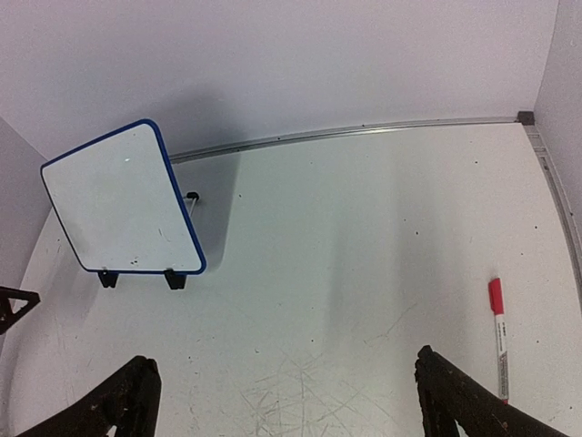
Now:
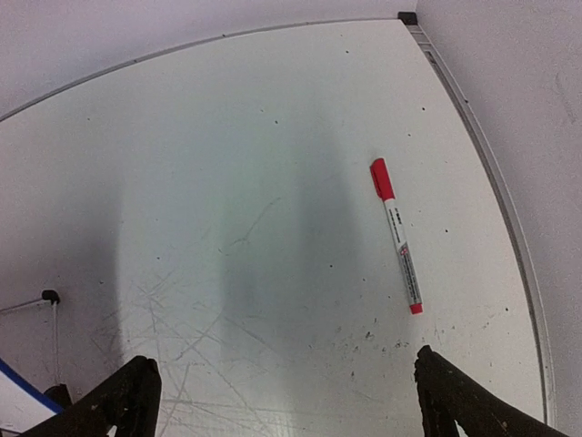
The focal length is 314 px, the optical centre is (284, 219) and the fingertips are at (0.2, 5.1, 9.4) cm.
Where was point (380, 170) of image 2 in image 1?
[496, 288]
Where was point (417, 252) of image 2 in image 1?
[512, 359]
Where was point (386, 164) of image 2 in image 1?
[501, 283]
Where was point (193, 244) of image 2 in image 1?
[342, 333]
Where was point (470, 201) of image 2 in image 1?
[561, 317]
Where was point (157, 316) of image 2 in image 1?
[306, 386]
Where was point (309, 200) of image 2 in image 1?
[439, 308]
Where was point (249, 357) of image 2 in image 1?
[376, 425]
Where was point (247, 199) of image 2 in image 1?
[390, 302]
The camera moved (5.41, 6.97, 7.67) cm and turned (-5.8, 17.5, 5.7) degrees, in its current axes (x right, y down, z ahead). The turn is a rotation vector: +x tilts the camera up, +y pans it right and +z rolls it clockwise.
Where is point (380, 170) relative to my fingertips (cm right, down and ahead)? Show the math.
Same point in image 1: (496, 288)
Lens distortion: too large to triangulate
Depth ≈ 27.6 cm
Right of the camera ≈ 8.8 cm
Down from the camera ≈ -4.5 cm
Offset = (right, down, depth) - fingertips = (8.8, -4.5, 27.6) - (0.2, 5.1, 9.4) = (8.6, -9.6, 18.2) cm
Between the fingers? no
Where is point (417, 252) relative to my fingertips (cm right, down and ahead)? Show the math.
Same point in image 1: (512, 359)
Lens distortion: too large to triangulate
Depth ≈ 25.1 cm
Right of the camera ≈ 11.3 cm
Down from the camera ≈ 2.8 cm
Offset = (right, down, depth) - fingertips = (11.3, 2.8, 25.1) - (0.2, 5.1, 9.4) = (11.1, -2.3, 15.7) cm
Between the fingers? no
